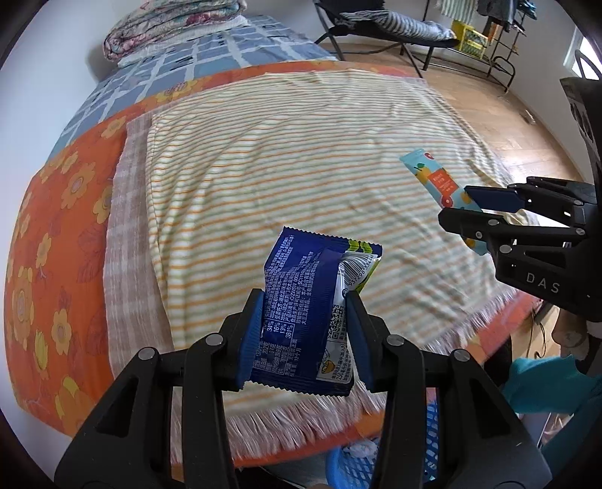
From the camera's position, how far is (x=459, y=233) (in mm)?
136

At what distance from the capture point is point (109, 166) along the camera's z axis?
0.28 metres

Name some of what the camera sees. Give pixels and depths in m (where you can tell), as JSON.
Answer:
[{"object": "tube", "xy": [436, 180], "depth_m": 0.156}, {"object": "striped blanket", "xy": [301, 150], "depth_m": 0.269}, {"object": "blue basket", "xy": [349, 466]}, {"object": "orange flowered cover", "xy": [56, 225]}, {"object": "crumpled blue snack wrapper", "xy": [307, 305], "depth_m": 0.111}]

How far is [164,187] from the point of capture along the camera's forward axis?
0.24 m

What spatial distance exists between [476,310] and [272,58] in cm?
69.6

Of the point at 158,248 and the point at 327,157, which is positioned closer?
the point at 158,248

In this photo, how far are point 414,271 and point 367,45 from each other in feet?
6.75

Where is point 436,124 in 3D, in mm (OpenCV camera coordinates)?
(241, -204, 330)

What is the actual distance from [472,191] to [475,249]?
48 millimetres

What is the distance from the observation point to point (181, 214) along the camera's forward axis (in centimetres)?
22.2

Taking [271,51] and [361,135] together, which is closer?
[361,135]

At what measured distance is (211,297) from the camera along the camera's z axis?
188 mm

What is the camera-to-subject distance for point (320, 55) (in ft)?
1.65

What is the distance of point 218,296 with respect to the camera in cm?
18.9

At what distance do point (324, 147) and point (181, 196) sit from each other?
0.590 ft

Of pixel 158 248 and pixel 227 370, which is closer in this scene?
pixel 227 370

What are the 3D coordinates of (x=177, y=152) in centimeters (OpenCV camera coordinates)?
(-16.7, -11.3, 26.3)

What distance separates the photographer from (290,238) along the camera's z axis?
0.15m
